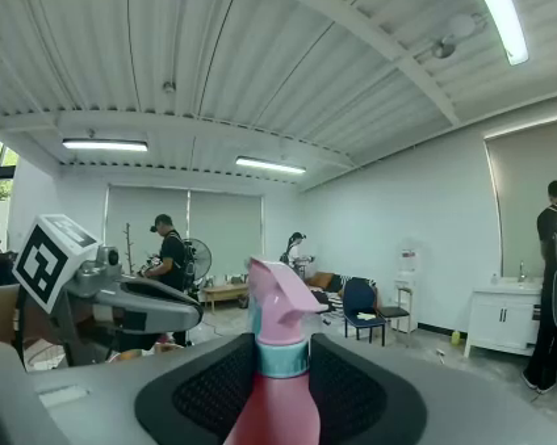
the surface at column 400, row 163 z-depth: 2.69 m
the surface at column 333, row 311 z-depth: 2.72 m
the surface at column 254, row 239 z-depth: 4.48 m
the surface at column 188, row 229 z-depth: 3.95 m
